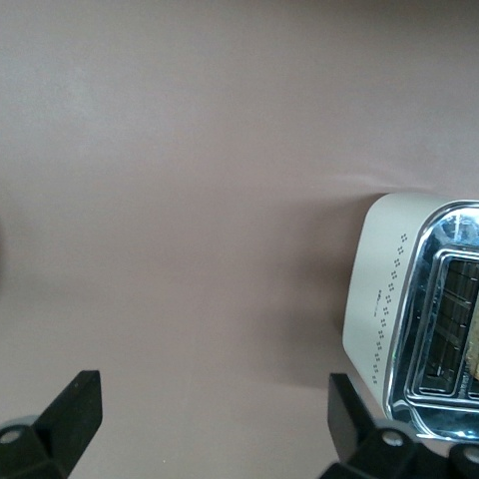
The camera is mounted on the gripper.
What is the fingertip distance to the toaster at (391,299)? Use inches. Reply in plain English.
The separation between the fingertips and the toaster at (391,299) measures 11.3 in.
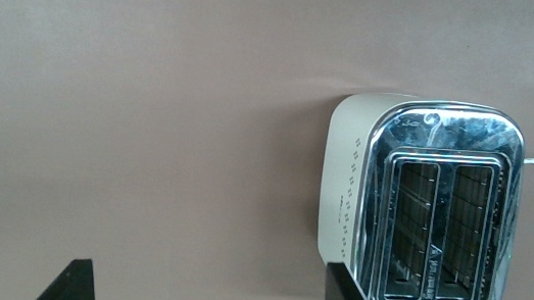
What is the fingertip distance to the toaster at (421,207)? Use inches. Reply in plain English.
The separation between the fingertips and the toaster at (421,207) measures 11.5 in.
